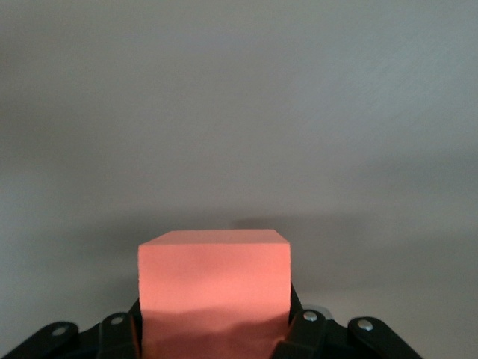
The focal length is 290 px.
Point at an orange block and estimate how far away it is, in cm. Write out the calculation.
Position in the image: (214, 287)
Opposite edges: (140, 294), (290, 294)
Span in the image = 290 - 140 = 150 px
Real span: about 6.0 cm
Distance from the camera = focal length * real span / span in the image = 290 * 6.0 / 150 = 11.6 cm
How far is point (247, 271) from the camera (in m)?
0.114
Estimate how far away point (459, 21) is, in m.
0.192
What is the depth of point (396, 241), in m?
0.203
